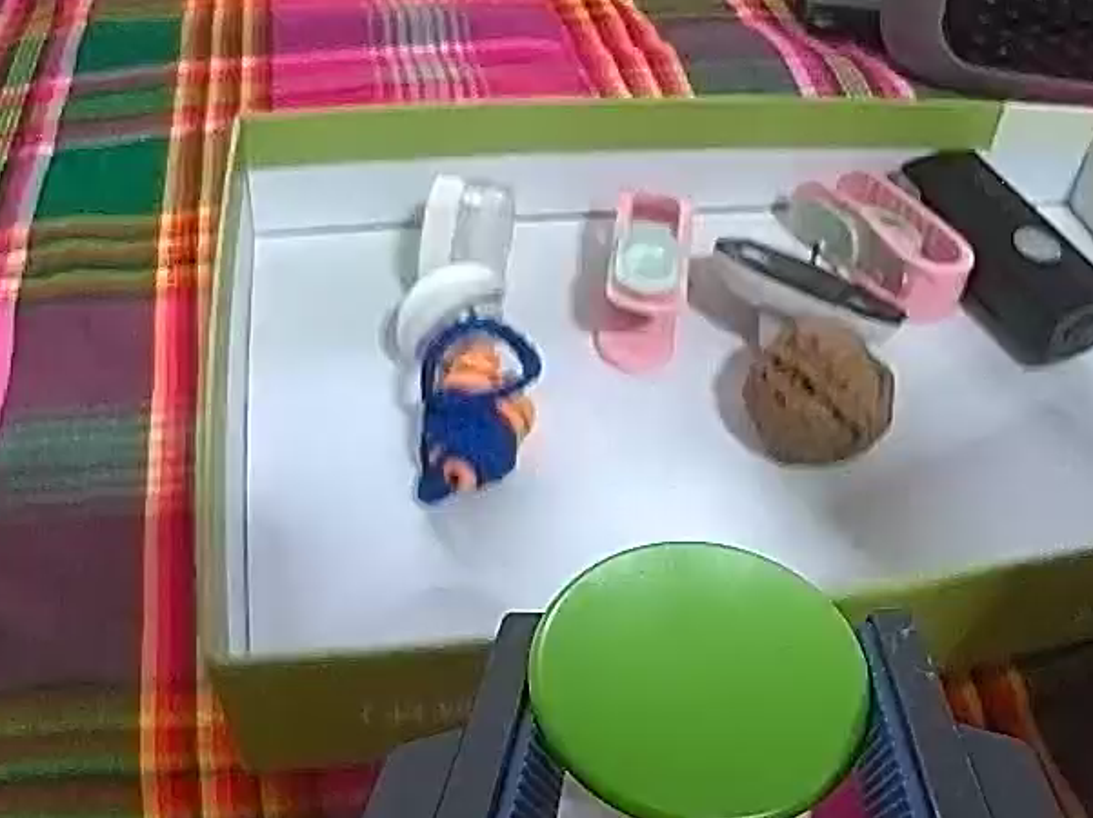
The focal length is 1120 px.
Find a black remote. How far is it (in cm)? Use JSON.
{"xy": [1033, 284], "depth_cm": 26.2}
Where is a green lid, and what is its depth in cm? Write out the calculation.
Position in the image: (701, 686)
Opposite edges: (548, 612), (849, 763)
Apparent span = √((849 − 548)² + (763 − 612)²) = 337 px
True span ≈ 3.2 cm
Distance = focal length × true span / apparent span = 1120 × 3.2 / 337 = 10.6 cm
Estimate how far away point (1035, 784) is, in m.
0.089
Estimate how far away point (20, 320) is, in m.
0.227
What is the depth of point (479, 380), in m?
0.213
